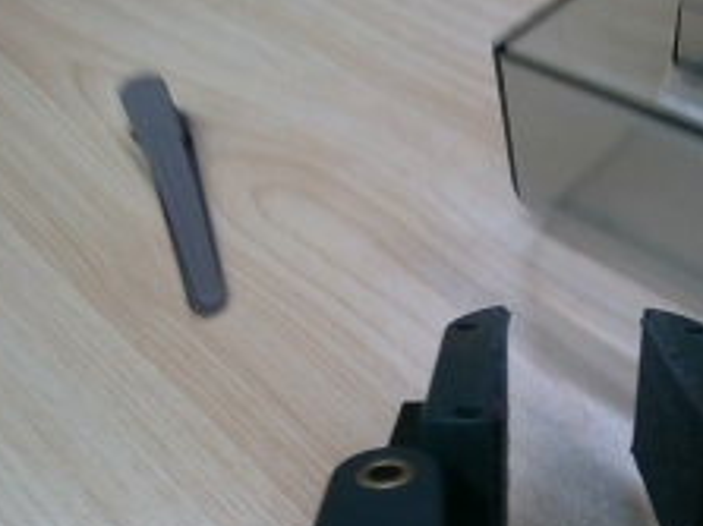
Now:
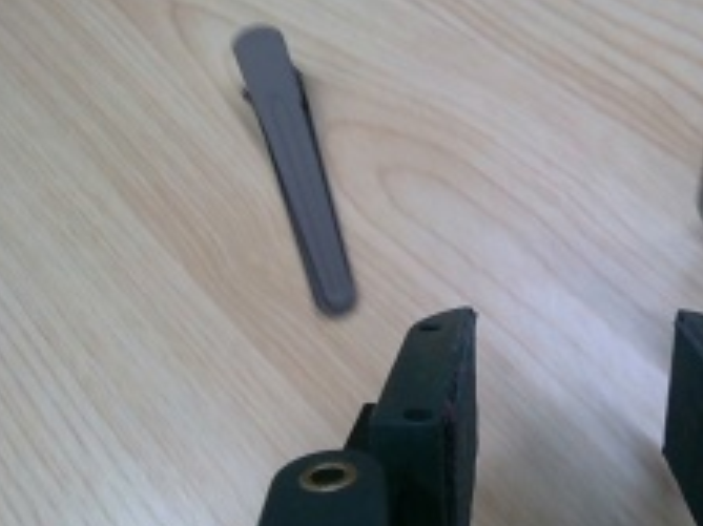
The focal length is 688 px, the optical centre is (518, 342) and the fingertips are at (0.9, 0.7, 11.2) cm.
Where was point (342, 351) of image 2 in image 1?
[213, 345]
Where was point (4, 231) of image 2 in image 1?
out of view
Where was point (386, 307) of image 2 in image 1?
[254, 304]
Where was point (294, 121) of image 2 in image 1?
[175, 153]
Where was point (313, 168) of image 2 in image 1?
[192, 191]
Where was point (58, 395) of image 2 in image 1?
out of view
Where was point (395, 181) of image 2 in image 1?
[267, 198]
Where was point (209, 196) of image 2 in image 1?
[99, 224]
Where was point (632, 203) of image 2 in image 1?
[474, 199]
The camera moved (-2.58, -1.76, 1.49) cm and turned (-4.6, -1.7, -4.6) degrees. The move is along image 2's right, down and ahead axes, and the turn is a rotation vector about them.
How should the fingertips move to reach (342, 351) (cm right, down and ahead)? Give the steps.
Match in image 1: (213, 345)
Lens distortion: small
Corrected for the turn = (213, 345) rotated by (4.6, 1.7, 4.6) degrees = (239, 267)
Parallax in x = 239 − 342 = -103 px
Pixels from centre = 239 − 518 = -279 px
Depth = (focal length × move right − pixels from centre × move ahead) ÷ parallax = (688 × (-2.58) − (-279) × 1.49) ÷ (-103) = (-1775.04 − (-415.71)) ÷ (-103) = -1359.33 ÷ (-103) = 13.2 cm
Right of the camera = (x − centre x) × depth ÷ focal length = (342 − 518) × 13.2 ÷ 688 = -3.4 cm
Down from the camera = (y − centre y) × depth ÷ focal length = (351 − 342) × 13.2 ÷ 688 = 0.2 cm
Offset = (right, down, depth) − fingertips = (-3.4, 0.2, 13.2) − (0.9, 0.7, 11.2) = (-4.3, -0.5, 2.0) cm
Between the fingers? no
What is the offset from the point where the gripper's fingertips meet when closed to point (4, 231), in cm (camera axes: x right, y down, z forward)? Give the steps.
Match in image 1: out of view, so can't triangulate
Depth ≈ 15.1 cm
Right of the camera = (x − centre x) × depth ÷ focal length = (4 − 518) × 15.1 ÷ 688 = -11.3 cm
Down from the camera = (y − centre y) × depth ÷ focal length = (231 − 342) × 15.1 ÷ 688 = -2.4 cm
Offset = (right, down, depth) − fingertips = (-11.3, -2.4, 15.1) − (0.9, 0.7, 11.2) = (-12.2, -3.1, 3.9) cm
Between the fingers? no
